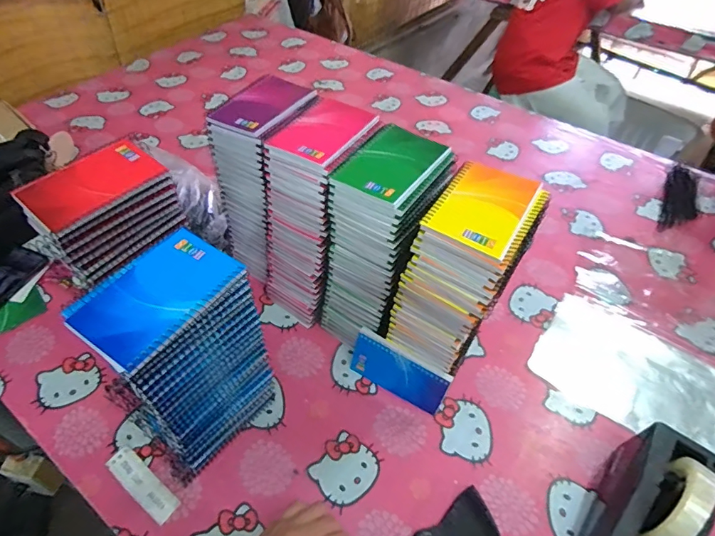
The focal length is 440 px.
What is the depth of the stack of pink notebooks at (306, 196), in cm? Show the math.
Endpoints: (332, 98), (269, 299)
True span ~ 30.1 cm
Span in the image = sqrt((332 - 269)**2 + (299 - 98)**2) = 211 px
Distance = focal length * true span / span in the image = 440 * 30.1 / 211 = 62.8 cm
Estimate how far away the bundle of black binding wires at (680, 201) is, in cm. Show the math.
Endpoints: (678, 163), (667, 228)
True span ~ 13.4 cm
Span in the image = sqrt((678 - 667)**2 + (228 - 163)**2) = 66 px
Distance = focal length * true span / span in the image = 440 * 13.4 / 66 = 89.3 cm
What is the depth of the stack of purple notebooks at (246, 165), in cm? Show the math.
Endpoints: (300, 85), (248, 272)
True span ~ 29.5 cm
Span in the image = sqrt((300 - 248)**2 + (272 - 85)**2) = 194 px
Distance = focal length * true span / span in the image = 440 * 29.5 / 194 = 66.9 cm
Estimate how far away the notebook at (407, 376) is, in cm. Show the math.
Endpoints: (354, 345), (444, 397)
True span ~ 13.9 cm
Span in the image = sqrt((444 - 354)**2 + (397 - 345)**2) = 104 px
Distance = focal length * true span / span in the image = 440 * 13.9 / 104 = 58.8 cm
